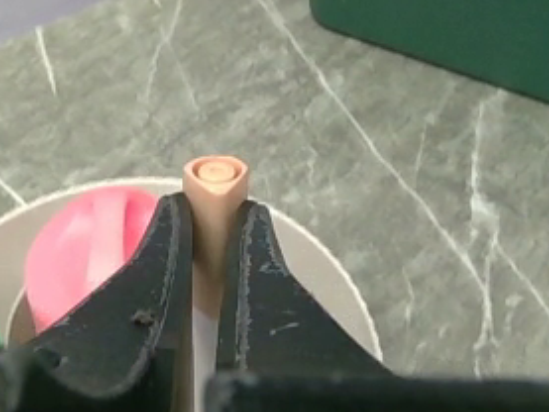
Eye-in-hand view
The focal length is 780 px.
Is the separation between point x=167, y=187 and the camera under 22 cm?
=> No.
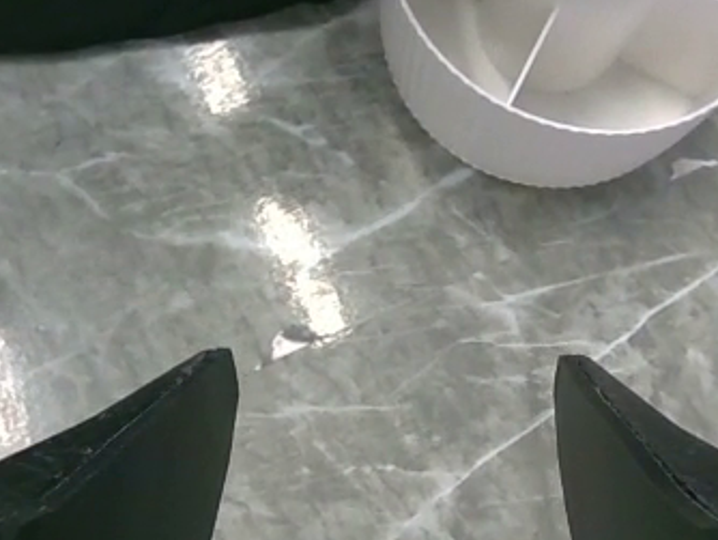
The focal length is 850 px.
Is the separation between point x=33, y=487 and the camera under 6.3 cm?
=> No.
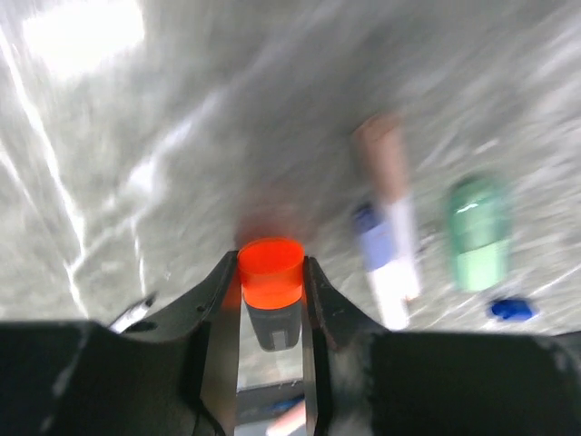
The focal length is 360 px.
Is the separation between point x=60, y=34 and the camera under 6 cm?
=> No.
